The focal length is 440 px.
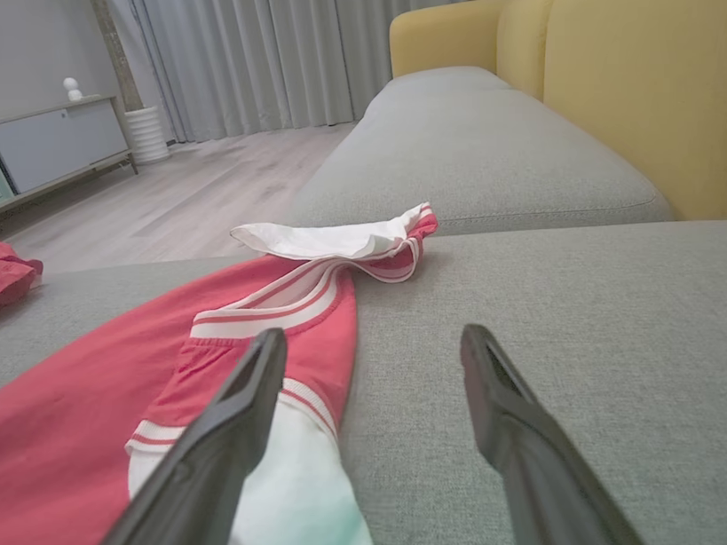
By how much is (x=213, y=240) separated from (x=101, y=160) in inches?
60.99

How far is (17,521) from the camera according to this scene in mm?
176

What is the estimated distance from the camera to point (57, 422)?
0.210m

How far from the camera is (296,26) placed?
346.1cm

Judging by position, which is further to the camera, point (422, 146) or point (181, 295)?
point (422, 146)

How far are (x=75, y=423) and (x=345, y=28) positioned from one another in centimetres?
373.9

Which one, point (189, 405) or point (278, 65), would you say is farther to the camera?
point (278, 65)

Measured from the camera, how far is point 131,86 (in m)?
3.188

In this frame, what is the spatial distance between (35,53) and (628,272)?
131.33 inches

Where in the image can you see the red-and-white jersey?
(20, 448)

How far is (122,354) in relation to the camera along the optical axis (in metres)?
0.249

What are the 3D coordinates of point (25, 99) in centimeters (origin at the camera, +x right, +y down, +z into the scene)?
(-190.4, -97.3, 249.0)

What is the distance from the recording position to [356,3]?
334.6 cm

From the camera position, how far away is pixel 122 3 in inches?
132.51

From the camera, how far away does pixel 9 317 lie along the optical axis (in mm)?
389

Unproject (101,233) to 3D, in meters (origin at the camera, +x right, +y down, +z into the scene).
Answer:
(-1.152, -0.173, 1.936)

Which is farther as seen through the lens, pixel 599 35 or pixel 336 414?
pixel 599 35

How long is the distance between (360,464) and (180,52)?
420.0 centimetres

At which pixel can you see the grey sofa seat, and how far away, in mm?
(641, 351), 234 mm
